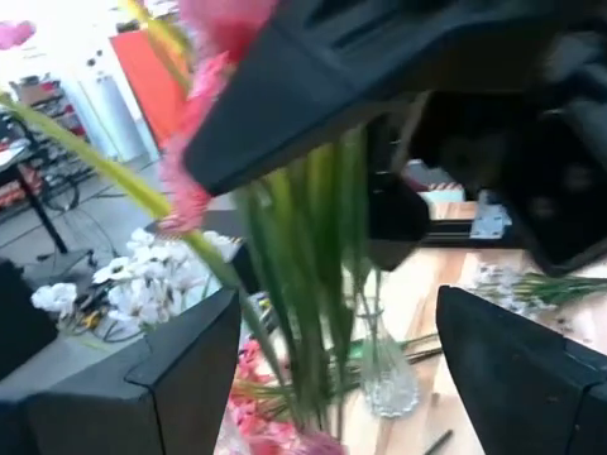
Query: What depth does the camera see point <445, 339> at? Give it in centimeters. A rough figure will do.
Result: approx. 10cm
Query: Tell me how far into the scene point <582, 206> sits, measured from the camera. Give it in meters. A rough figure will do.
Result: approx. 0.13m
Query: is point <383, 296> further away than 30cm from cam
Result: yes
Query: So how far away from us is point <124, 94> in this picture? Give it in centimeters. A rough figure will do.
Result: approx. 541cm
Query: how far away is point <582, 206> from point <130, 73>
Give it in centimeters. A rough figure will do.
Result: approx. 594cm
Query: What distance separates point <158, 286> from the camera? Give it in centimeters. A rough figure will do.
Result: approx. 36cm
